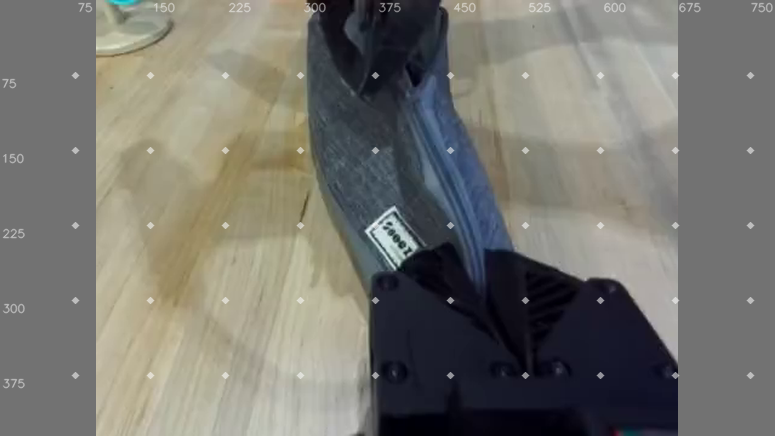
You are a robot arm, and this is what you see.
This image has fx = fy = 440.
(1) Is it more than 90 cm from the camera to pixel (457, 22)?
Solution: No
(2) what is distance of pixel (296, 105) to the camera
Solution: About 36.2 cm
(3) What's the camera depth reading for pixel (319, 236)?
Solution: About 27.3 cm
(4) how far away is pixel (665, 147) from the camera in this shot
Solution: About 34.1 cm
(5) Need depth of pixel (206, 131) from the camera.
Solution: About 33.8 cm
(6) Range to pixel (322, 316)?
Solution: About 23.8 cm
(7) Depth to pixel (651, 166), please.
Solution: About 32.6 cm
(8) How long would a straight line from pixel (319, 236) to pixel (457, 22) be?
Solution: About 31.0 cm
